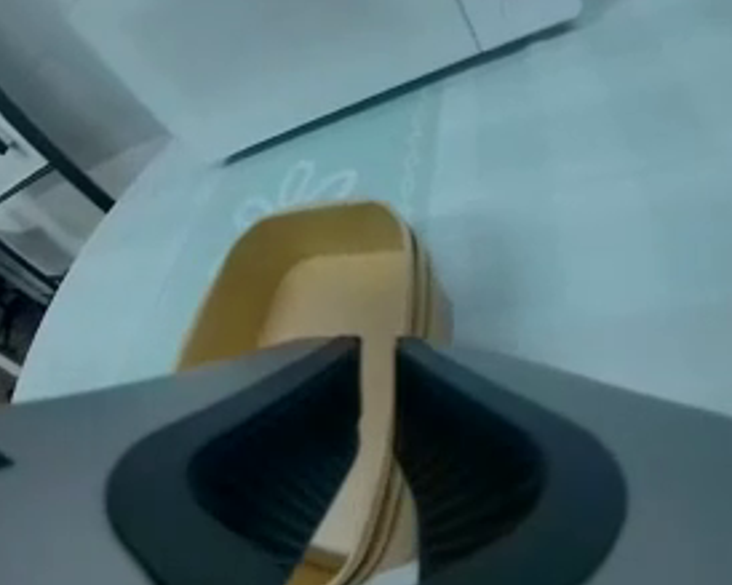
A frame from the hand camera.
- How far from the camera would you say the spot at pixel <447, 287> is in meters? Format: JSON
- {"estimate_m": 0.238}
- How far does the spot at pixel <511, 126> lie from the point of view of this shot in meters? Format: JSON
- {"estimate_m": 0.267}
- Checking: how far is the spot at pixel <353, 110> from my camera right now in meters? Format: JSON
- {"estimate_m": 0.390}
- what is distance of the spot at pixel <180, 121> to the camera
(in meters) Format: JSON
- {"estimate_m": 0.411}
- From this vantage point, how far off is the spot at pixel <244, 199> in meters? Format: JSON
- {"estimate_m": 0.414}
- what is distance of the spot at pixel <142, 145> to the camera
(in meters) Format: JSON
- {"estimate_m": 1.142}
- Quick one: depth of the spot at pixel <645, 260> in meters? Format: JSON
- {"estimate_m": 0.179}
